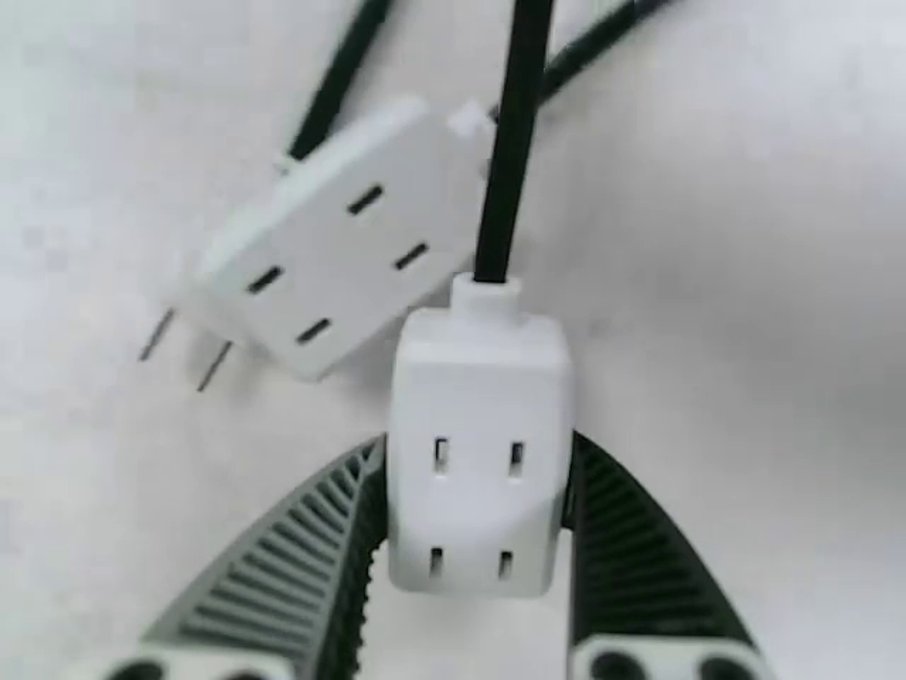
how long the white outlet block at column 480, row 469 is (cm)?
5.4
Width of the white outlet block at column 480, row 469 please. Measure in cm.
3.1
